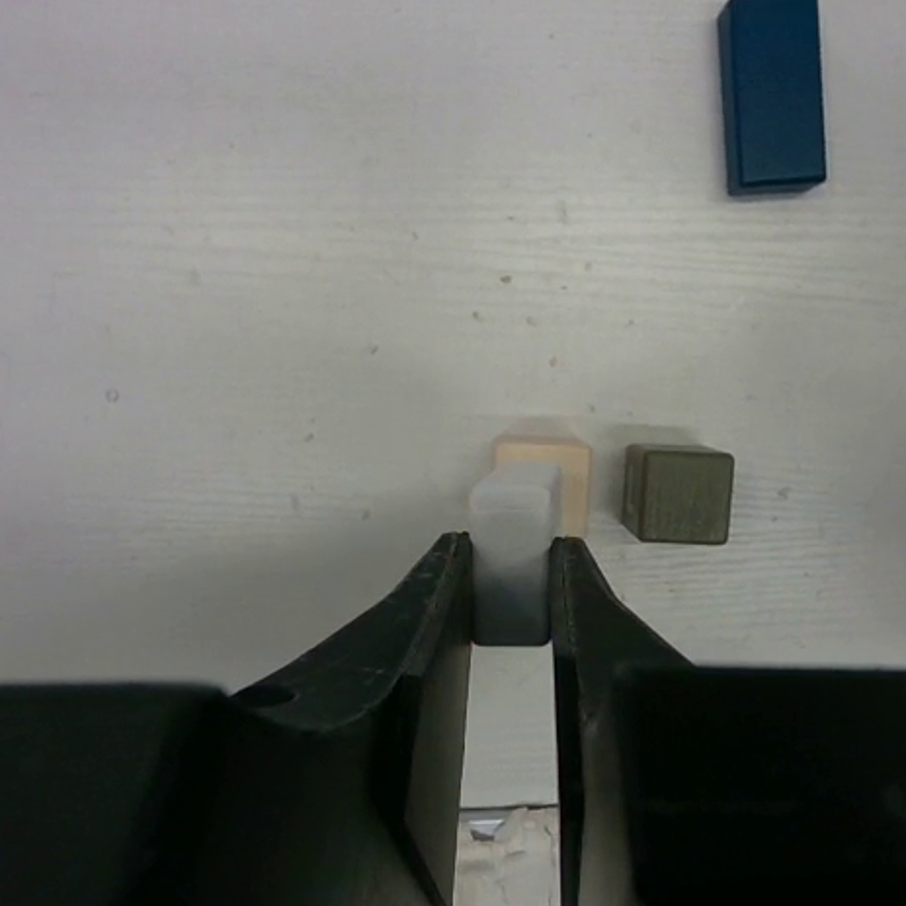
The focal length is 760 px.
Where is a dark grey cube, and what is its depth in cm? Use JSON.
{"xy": [676, 494], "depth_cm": 23.9}
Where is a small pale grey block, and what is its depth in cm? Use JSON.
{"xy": [510, 524], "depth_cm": 14.2}
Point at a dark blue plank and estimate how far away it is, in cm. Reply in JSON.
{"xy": [772, 90], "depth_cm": 24.5}
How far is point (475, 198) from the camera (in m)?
0.252
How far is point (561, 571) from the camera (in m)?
0.121
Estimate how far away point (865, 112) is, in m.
0.260
